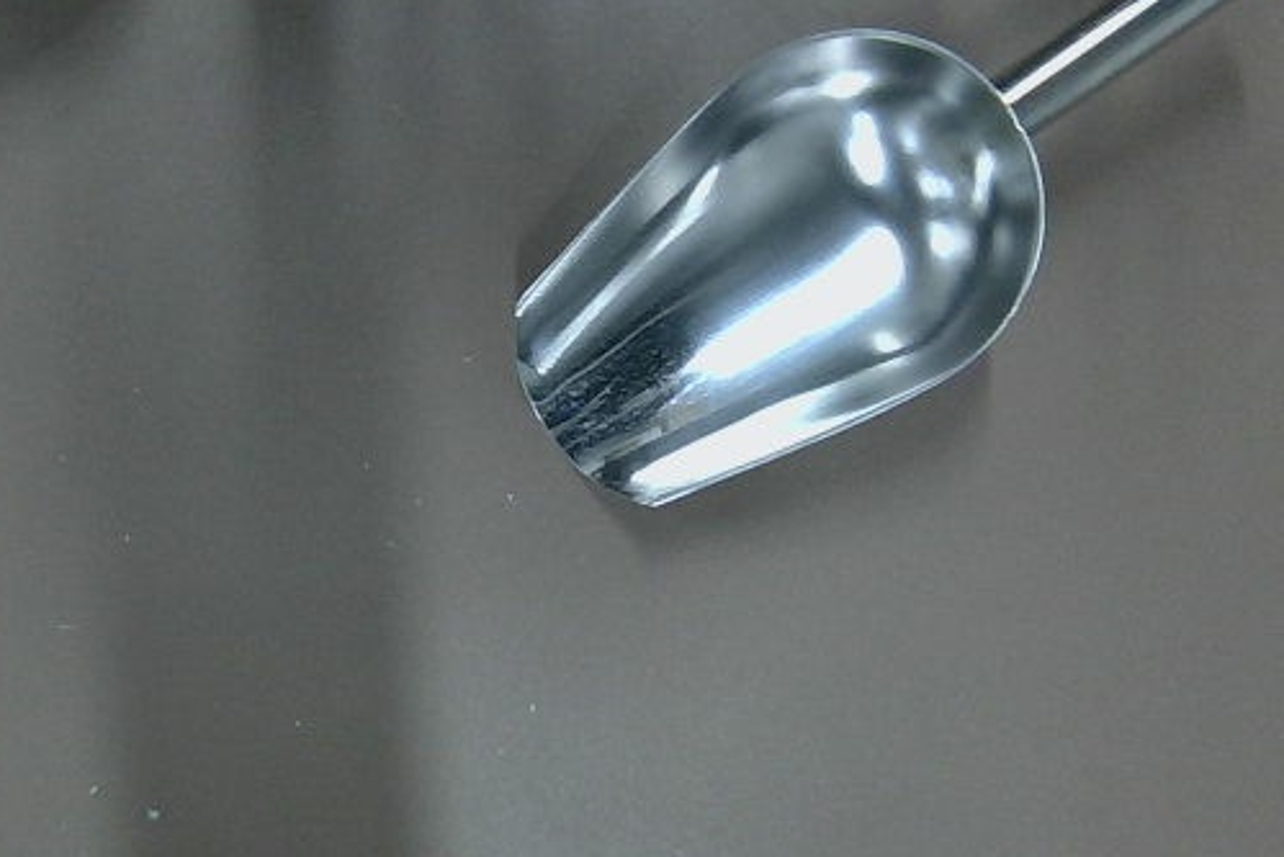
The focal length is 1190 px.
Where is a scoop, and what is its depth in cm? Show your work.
Location: (788, 268)
Opposite edges: (846, 31), (1031, 279)
Span in the image = sqrt((1031 - 846)**2 + (279 - 31)**2) = 309 px
True span ~ 8.1 cm
Distance = focal length * true span / span in the image = 1190 * 8.1 / 309 = 31.2 cm
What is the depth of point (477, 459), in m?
0.35
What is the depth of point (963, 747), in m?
0.35
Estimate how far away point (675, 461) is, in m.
0.34
